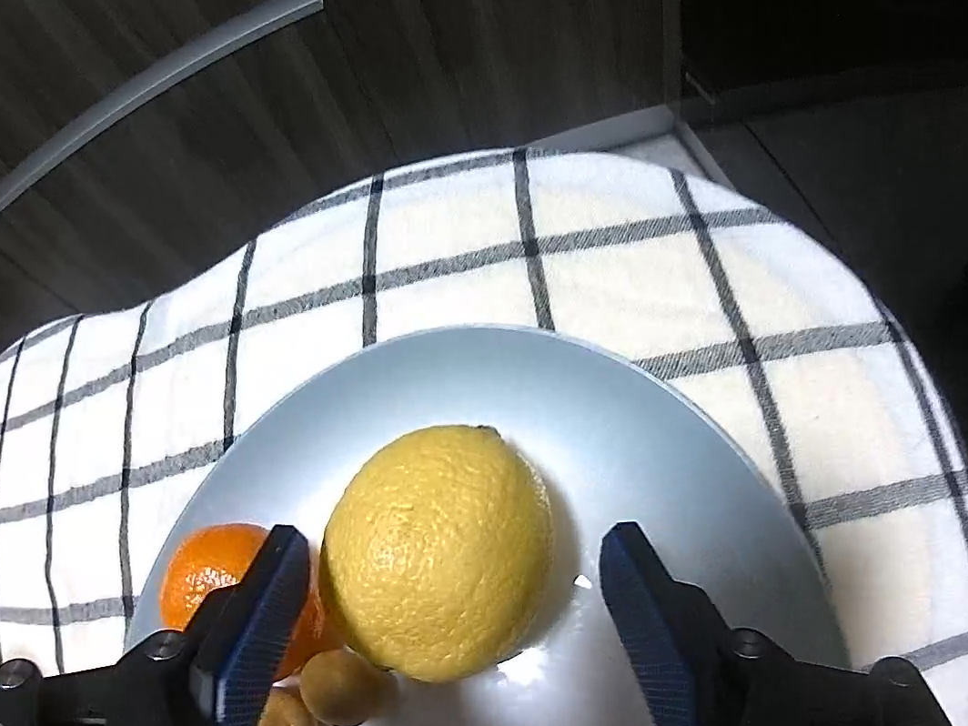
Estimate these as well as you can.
**Question:** Would the lemon be narrow enough to fit between fingers spread 8 cm apart?
**Answer:** yes

**Question:** Would a person carrying the plate located at (627, 416) over to the lemon have to move it toward the right or the left side of the photo?
**Answer:** left

**Question:** Would getting the checked cloth located at (536, 251) to the lemon involve moving it closer to the camera or farther from the camera?
**Answer:** closer

